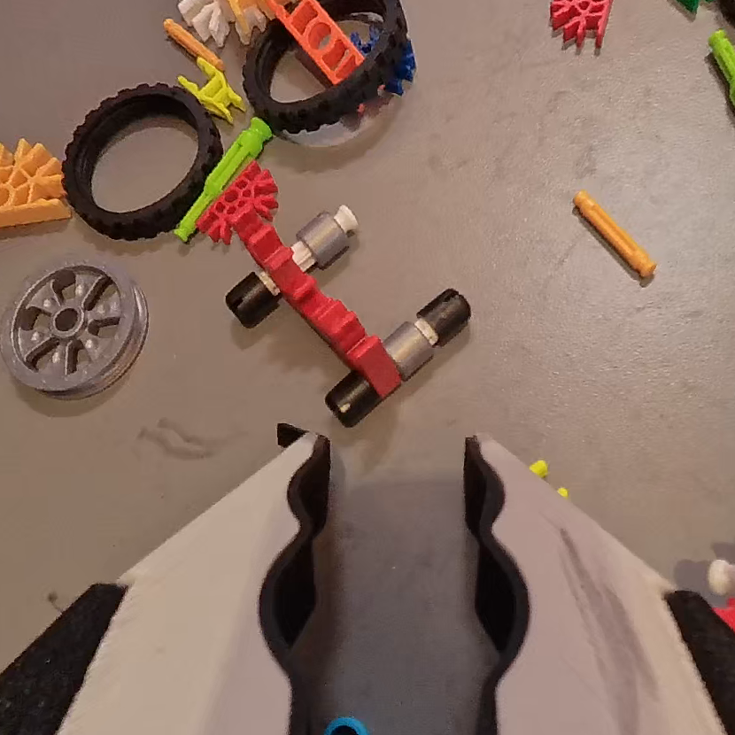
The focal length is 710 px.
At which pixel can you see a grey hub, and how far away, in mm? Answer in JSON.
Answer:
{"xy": [72, 327], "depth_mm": 198}

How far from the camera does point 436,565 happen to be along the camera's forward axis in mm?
146

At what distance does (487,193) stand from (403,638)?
10.8 cm

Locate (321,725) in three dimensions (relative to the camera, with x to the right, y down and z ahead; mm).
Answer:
(-10, 75, 136)

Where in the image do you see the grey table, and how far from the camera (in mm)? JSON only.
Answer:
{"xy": [562, 361], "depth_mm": 160}

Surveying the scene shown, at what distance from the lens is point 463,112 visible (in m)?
0.196

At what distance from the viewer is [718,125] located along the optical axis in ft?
0.576

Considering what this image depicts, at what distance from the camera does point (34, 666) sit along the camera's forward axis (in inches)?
3.08

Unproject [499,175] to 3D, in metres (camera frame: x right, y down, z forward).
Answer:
(0.032, -0.043, 0.185)

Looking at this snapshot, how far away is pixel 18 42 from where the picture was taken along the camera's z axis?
25.2 cm

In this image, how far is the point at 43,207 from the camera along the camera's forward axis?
0.212m

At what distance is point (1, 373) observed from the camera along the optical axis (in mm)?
199

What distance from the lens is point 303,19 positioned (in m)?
0.210

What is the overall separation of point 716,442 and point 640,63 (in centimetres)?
9.7
